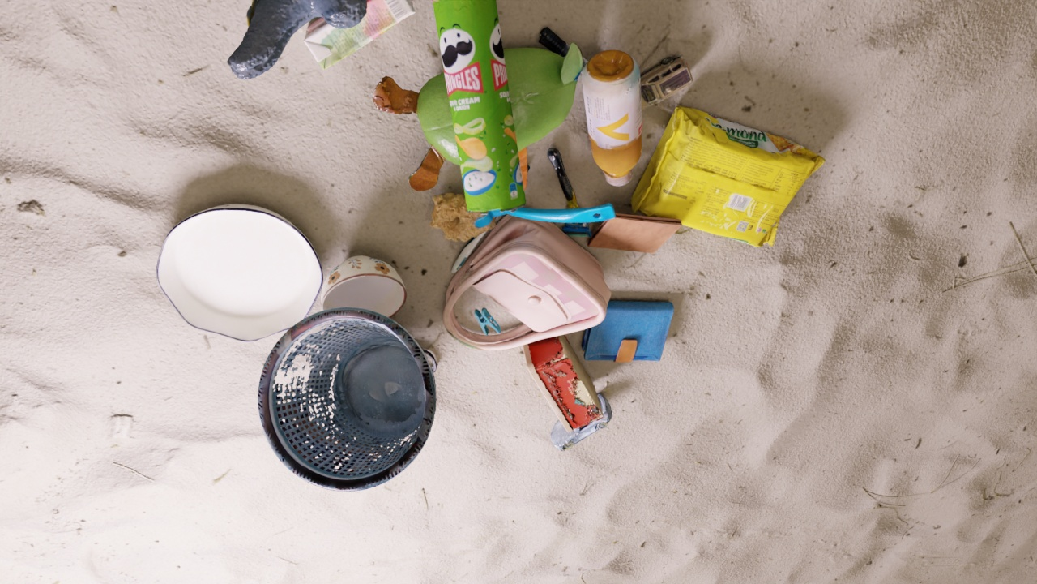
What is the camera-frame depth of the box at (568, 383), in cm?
116.3
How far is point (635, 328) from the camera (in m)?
1.15
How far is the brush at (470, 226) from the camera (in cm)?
94.6
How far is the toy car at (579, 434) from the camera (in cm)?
125.4
